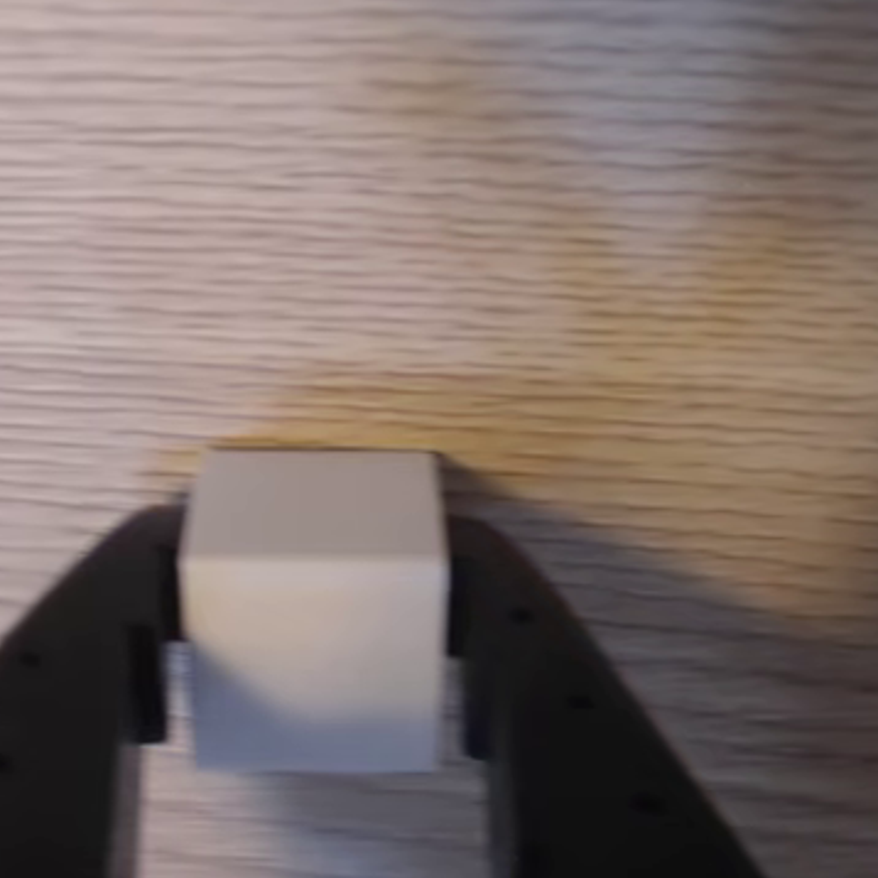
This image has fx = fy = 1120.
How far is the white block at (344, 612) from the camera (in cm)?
11.7
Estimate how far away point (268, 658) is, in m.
0.12
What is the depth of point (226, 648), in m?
0.12
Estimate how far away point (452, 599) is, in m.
0.12
